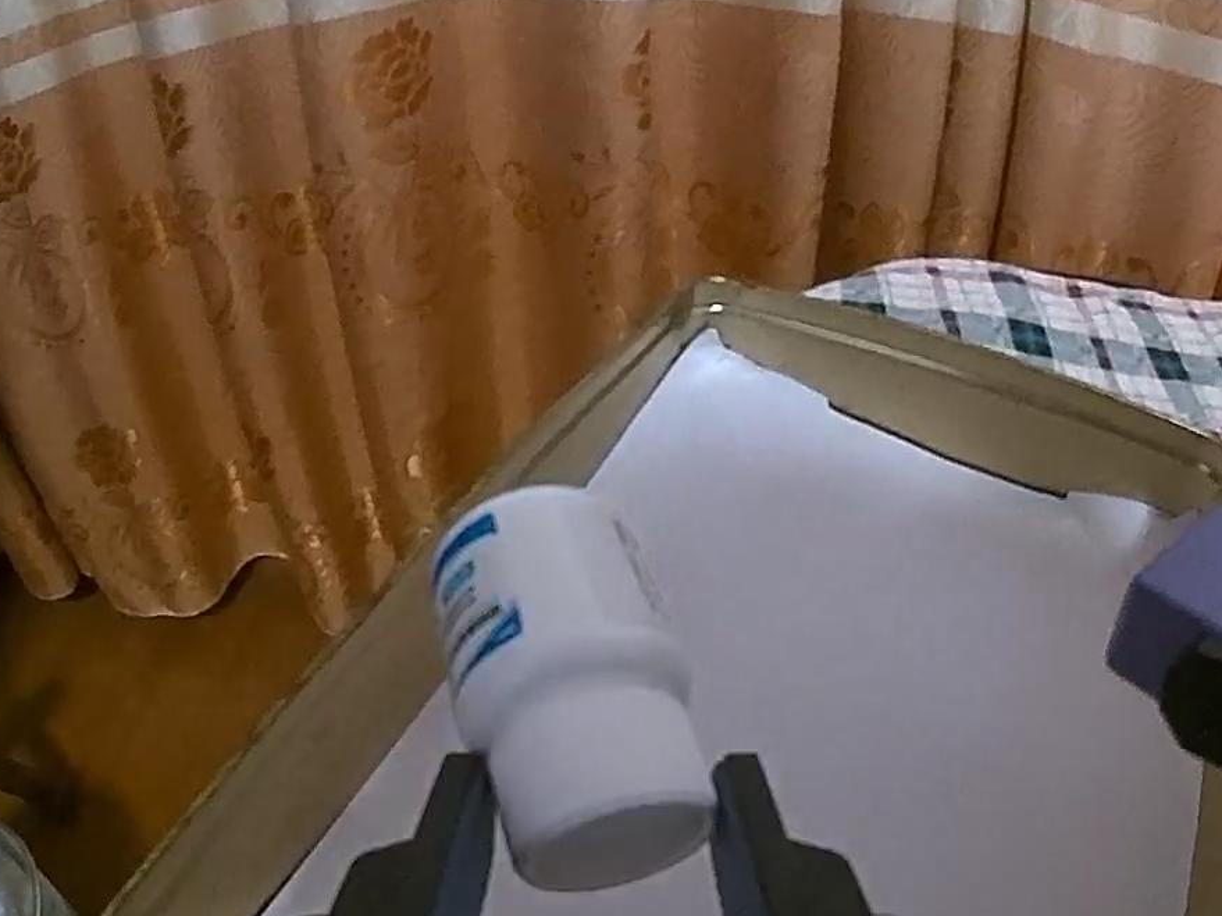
Q1. How wide does the hand have to open to take the white bottle at (566, 680) in meters? Number only.
A1. 0.034

Q2. How much does the white bottle at (566, 680) measure along its longest side in meters? Number only.
A2. 0.061

Q3. Please tell me the depth of the white bottle at (566, 680) as seen from the camera. (Unit: meters) Number only.
A3. 0.114

